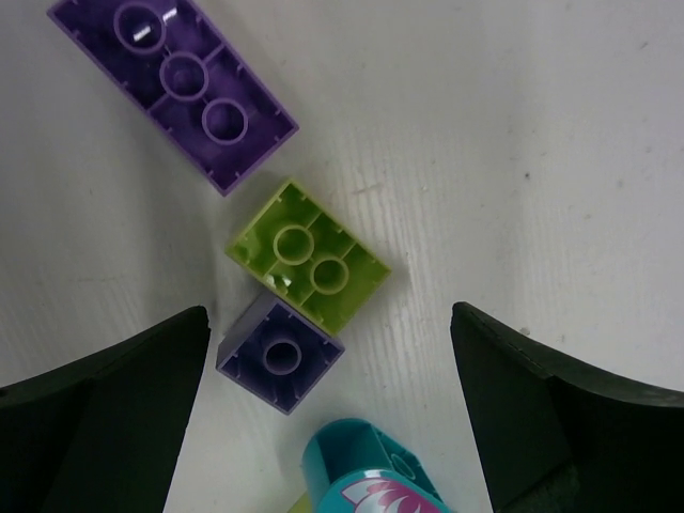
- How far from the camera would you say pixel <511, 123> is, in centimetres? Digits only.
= 16.8
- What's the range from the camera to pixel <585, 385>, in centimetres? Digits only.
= 7.6
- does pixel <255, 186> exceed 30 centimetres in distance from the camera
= Nope.
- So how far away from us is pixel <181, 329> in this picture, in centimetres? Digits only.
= 12.4
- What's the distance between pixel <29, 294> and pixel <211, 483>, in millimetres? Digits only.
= 100
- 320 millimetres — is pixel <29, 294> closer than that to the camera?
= Yep.
